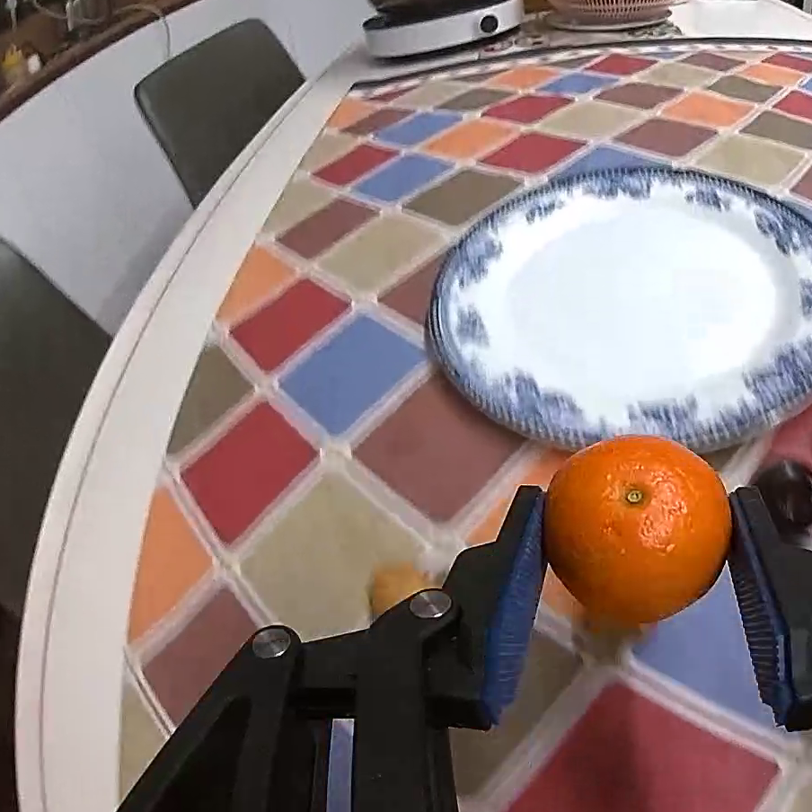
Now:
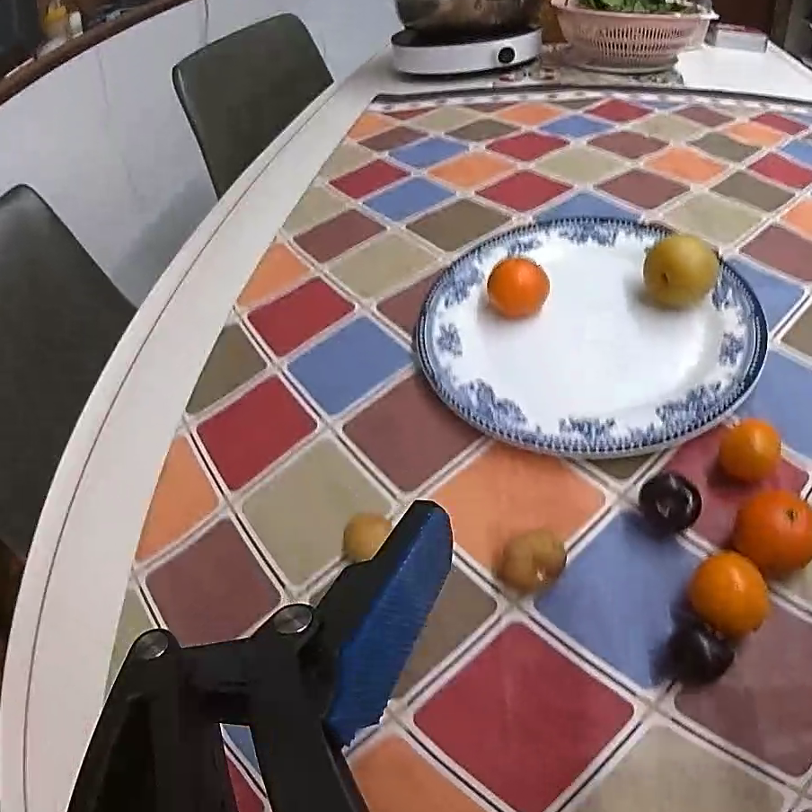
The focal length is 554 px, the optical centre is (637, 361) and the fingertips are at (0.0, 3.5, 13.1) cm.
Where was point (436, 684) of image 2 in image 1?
[518, 772]
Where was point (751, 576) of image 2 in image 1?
out of view
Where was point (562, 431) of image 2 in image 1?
[634, 421]
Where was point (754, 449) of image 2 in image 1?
out of view
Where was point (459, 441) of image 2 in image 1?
[499, 451]
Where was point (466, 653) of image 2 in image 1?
[550, 729]
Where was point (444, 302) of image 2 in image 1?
[458, 282]
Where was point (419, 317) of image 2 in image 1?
[431, 304]
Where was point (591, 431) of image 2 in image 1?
[670, 417]
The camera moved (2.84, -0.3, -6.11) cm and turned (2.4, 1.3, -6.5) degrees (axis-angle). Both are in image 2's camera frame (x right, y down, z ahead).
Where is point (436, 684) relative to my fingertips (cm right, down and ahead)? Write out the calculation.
In image 1: (518, 772)
Lens distortion: too large to triangulate
Estimated depth ≈ 19.2 cm
Right of the camera ≈ -8.4 cm
Down from the camera ≈ 13.5 cm
Offset = (right, down, depth) - fingertips = (-8.4, 13.5, 19.2) - (0.0, 3.5, 13.1) = (-8.4, 10.0, 6.1) cm
Between the fingers? no
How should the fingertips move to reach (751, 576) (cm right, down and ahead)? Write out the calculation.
In image 1: out of view, so can't triangulate
Estimated depth ≈ 21.3 cm
Right of the camera ≈ 4.7 cm
Down from the camera ≈ 8.8 cm
Offset = (right, down, depth) - fingertips = (4.7, 8.8, 21.3) - (0.0, 3.5, 13.1) = (4.7, 5.3, 8.2) cm
Between the fingers? no
